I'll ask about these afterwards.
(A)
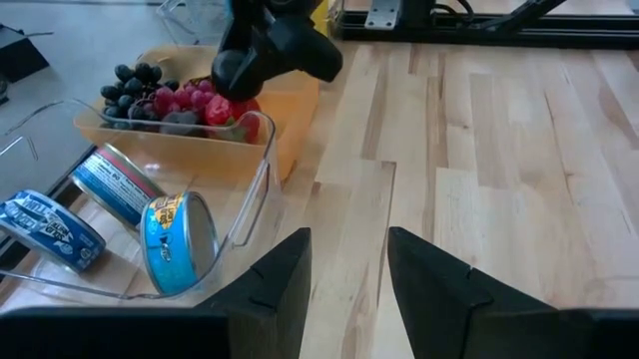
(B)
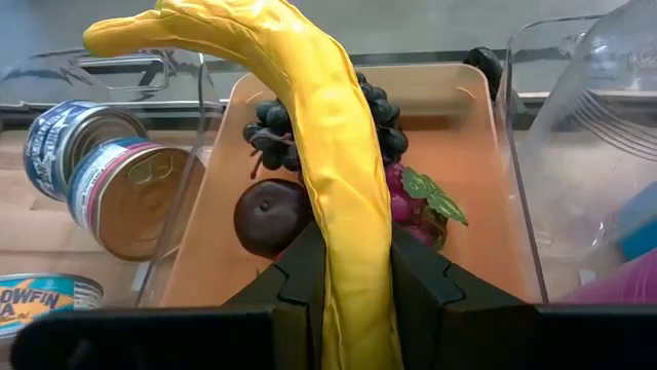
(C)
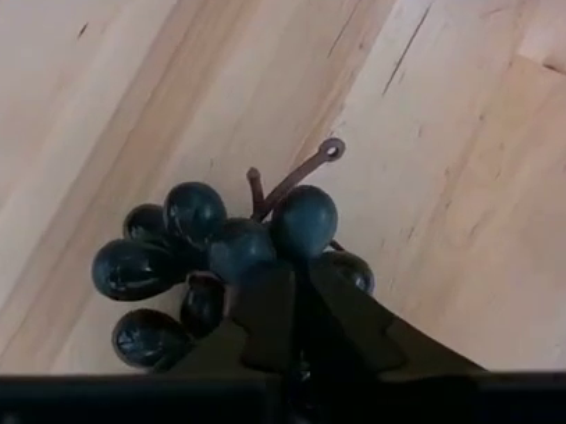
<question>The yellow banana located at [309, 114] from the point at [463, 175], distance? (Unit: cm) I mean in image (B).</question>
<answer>18.9 centimeters</answer>
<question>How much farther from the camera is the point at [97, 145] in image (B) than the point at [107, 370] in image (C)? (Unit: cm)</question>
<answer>10.3 centimeters</answer>
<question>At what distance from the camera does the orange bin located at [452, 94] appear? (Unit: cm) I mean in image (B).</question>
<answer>25.7 centimeters</answer>
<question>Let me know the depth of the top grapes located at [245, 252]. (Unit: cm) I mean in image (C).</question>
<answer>10.7 centimeters</answer>
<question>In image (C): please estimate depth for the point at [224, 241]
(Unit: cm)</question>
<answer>11.0 centimeters</answer>
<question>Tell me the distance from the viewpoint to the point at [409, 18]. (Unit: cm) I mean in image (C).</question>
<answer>16.4 centimeters</answer>
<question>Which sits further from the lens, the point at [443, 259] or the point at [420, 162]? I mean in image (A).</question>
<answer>The point at [420, 162]</answer>
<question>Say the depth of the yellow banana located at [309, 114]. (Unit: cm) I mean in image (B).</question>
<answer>10.1 centimeters</answer>
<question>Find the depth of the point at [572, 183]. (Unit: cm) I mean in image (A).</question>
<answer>33.3 centimeters</answer>
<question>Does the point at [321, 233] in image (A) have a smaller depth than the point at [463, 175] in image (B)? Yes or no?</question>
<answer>No</answer>
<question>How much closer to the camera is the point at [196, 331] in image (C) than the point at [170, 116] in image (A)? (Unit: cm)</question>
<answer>25.1 centimeters</answer>
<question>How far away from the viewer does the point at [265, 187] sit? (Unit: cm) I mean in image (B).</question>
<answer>22.3 centimeters</answer>
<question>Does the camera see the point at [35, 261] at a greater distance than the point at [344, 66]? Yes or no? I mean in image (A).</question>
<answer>No</answer>
